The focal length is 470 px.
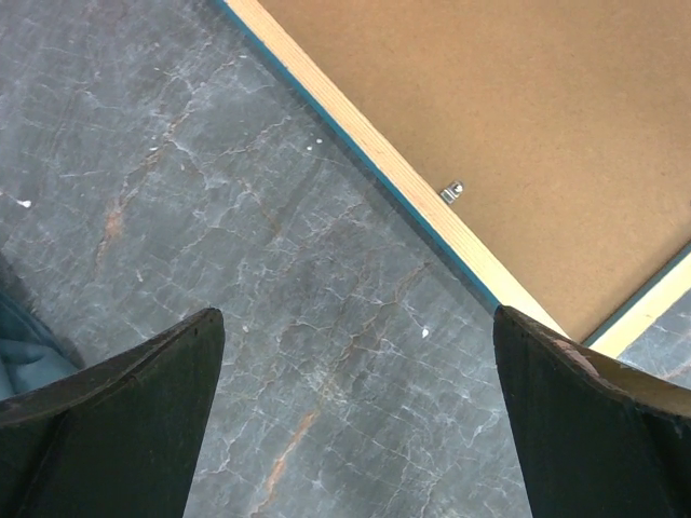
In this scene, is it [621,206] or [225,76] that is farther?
[225,76]

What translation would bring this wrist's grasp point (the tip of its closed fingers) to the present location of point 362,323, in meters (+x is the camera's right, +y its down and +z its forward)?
(0.007, 0.019, 0.128)

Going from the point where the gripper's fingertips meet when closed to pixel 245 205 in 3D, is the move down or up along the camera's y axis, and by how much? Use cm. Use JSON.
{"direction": "up", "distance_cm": 5.1}

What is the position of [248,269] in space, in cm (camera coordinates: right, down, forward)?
(-5.8, 0.6, 28.3)

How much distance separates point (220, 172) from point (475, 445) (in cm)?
22.3

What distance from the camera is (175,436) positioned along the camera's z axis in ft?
0.363

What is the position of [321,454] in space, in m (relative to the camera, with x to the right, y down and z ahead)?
(-0.014, 0.115, 0.273)

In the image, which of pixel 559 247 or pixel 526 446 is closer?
pixel 526 446

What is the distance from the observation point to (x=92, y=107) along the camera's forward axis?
0.966 ft

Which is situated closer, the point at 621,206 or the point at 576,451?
the point at 576,451

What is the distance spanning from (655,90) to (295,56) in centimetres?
21.4

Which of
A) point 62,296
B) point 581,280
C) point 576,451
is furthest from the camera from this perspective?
point 62,296

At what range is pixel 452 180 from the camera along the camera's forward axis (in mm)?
271

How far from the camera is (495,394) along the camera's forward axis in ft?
0.888

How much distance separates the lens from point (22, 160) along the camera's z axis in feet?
0.964

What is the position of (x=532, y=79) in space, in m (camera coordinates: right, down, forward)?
(0.111, -0.107, 0.272)

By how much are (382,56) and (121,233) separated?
0.191 metres

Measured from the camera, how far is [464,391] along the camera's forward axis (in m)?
0.272

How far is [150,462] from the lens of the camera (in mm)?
98

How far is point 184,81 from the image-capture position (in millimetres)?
293

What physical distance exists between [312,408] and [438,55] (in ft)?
0.730

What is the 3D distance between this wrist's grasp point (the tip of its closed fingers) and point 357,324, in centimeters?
13.0

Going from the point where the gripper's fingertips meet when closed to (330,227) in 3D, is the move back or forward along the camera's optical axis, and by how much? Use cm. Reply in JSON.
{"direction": "forward", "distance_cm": 13.3}

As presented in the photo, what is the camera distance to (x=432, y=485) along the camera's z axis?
26.9 centimetres

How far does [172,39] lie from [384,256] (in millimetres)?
190

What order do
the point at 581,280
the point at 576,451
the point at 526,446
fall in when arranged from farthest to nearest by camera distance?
1. the point at 581,280
2. the point at 526,446
3. the point at 576,451

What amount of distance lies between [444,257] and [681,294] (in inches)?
5.21
